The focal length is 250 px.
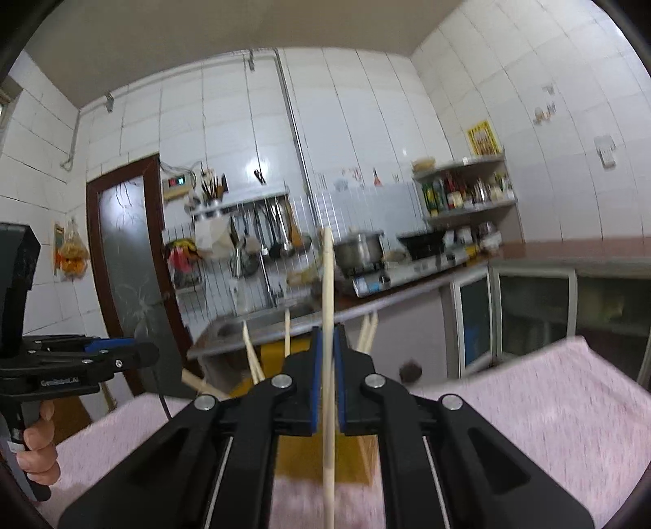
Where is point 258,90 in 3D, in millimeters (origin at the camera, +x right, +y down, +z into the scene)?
(-489, -1267, 1420)

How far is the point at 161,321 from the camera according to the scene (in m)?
1.300

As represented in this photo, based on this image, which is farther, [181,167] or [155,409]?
[181,167]

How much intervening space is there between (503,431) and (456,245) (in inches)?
55.51

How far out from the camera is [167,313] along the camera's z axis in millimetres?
1305

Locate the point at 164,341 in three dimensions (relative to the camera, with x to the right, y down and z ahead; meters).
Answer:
(-1.027, 0.471, 1.305)

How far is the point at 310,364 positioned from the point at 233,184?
1.521 m

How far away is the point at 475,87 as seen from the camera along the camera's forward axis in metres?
1.303

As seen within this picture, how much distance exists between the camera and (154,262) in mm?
1281

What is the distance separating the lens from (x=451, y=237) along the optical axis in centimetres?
162.7

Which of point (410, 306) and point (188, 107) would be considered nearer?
point (410, 306)

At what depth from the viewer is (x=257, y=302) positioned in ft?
4.682

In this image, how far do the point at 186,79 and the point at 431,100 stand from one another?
2103 millimetres

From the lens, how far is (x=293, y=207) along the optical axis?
1490 millimetres

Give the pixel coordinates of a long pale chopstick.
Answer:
[328,285]

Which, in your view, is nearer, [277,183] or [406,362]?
[406,362]

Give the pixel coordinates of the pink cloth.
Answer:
(549, 407)

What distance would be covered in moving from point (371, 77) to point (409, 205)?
1.188 metres

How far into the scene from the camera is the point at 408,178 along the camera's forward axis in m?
1.723
